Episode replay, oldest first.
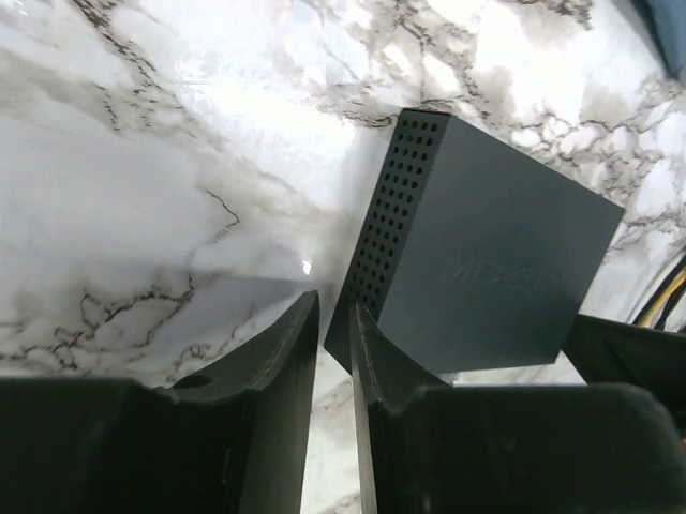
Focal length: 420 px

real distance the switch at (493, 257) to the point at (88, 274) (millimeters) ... 146
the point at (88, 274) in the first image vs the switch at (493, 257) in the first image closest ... point at (88, 274) in the first image
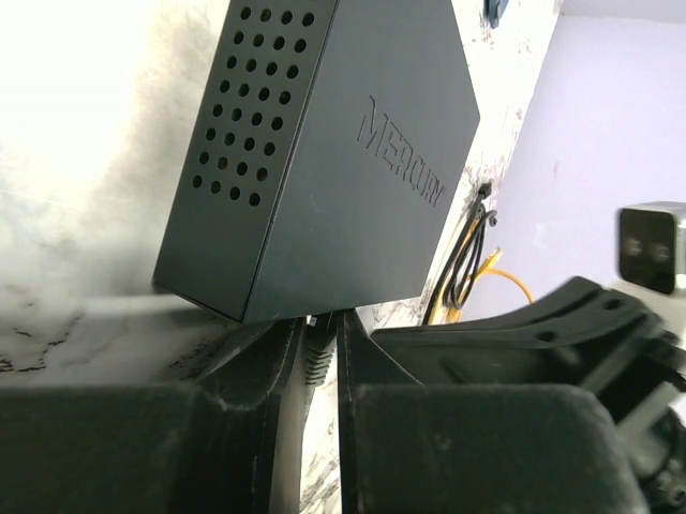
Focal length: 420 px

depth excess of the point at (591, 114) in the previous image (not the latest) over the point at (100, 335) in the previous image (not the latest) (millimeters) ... 103
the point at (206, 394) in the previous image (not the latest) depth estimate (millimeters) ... 73
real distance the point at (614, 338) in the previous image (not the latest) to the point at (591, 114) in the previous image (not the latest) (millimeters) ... 128
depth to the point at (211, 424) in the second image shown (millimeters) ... 36
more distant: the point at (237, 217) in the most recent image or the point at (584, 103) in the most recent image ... point at (584, 103) in the most recent image
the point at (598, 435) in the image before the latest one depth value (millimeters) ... 31
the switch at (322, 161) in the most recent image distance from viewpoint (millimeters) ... 89
